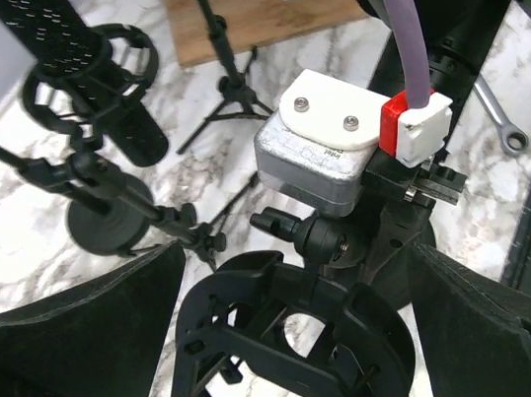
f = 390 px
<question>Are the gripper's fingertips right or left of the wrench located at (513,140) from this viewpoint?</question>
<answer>left</answer>
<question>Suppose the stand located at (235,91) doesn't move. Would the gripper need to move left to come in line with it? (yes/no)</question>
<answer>yes</answer>
